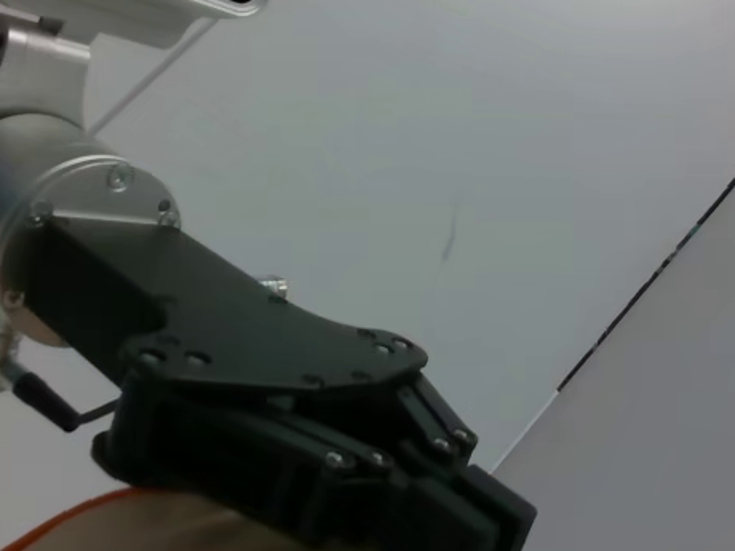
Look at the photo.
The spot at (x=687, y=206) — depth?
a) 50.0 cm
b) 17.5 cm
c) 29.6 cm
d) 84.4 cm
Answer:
d
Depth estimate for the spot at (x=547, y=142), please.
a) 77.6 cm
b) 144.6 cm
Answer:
a
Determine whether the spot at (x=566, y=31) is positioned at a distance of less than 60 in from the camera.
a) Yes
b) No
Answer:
a
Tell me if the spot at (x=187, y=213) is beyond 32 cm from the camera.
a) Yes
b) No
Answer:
a
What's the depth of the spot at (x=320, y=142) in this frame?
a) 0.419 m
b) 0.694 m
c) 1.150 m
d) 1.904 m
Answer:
b
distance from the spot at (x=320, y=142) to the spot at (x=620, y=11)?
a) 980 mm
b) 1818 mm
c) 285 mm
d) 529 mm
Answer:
c
